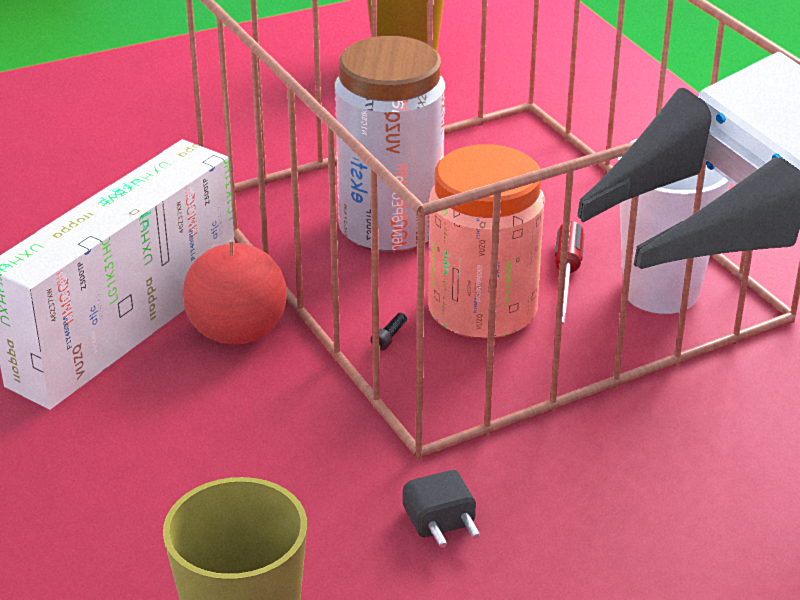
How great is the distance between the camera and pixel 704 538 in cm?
86.1

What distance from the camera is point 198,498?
29.46 inches

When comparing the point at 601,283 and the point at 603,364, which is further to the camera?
the point at 601,283

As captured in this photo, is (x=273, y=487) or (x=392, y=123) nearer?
(x=273, y=487)

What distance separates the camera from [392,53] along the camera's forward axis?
1033 millimetres

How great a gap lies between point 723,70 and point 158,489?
8.071ft

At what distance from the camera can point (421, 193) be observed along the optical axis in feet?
3.46

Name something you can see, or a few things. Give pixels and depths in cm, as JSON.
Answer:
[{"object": "bolt", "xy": [390, 331], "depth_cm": 99.6}, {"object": "screwdriver", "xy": [573, 254], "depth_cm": 105.2}]

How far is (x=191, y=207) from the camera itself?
3.268ft

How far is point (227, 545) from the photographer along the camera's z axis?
0.77 m

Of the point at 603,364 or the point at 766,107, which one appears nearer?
the point at 766,107

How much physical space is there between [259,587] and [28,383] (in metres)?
0.29

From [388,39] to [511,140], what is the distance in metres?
0.19

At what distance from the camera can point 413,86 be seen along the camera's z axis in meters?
1.01

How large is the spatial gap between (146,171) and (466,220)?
0.676 ft

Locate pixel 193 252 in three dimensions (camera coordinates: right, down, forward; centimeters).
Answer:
(-13.2, -3.0, 101.4)

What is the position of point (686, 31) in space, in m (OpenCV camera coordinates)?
(0.594, -0.557, 3.295)

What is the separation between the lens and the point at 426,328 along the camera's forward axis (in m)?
1.01
